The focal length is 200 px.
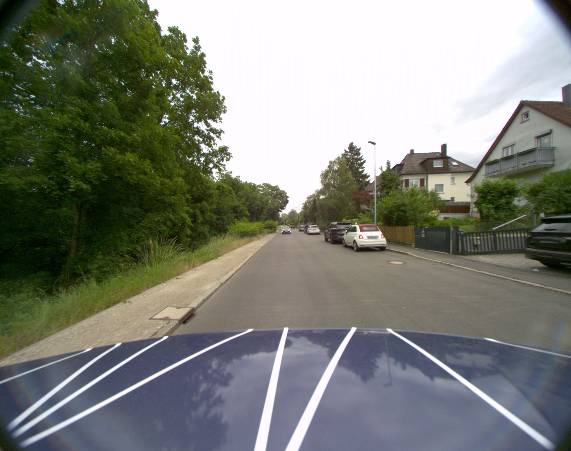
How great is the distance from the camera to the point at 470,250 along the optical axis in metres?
8.35

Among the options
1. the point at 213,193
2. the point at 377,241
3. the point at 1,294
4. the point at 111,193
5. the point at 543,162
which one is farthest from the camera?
the point at 213,193

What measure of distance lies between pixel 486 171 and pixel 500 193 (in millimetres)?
10493

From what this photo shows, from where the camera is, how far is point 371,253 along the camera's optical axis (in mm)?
11323

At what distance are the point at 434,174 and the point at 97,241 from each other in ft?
117

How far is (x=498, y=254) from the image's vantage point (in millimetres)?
7980

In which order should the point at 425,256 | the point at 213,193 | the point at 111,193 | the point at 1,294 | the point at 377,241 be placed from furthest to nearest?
the point at 213,193 > the point at 377,241 > the point at 425,256 > the point at 111,193 > the point at 1,294

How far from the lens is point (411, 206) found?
11.7 metres

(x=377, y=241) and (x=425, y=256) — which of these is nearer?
(x=425, y=256)

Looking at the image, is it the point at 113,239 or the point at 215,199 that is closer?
the point at 113,239

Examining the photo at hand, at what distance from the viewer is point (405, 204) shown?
11888 millimetres

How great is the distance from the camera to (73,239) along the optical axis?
9170 millimetres

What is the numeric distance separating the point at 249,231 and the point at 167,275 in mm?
12673

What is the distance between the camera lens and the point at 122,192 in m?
8.36

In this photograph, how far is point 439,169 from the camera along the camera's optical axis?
92.6 feet

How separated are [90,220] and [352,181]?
139ft

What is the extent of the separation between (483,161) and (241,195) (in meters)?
29.0

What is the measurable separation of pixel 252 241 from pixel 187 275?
1206cm

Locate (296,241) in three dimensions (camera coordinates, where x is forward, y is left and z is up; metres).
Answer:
(19.95, -0.98, -1.41)

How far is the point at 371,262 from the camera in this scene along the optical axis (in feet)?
28.0

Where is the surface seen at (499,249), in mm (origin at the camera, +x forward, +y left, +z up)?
(8214, -8703, -885)

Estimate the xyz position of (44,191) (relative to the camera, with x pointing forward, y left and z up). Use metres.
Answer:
(5.19, 6.28, 0.94)

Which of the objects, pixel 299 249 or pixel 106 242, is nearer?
pixel 106 242
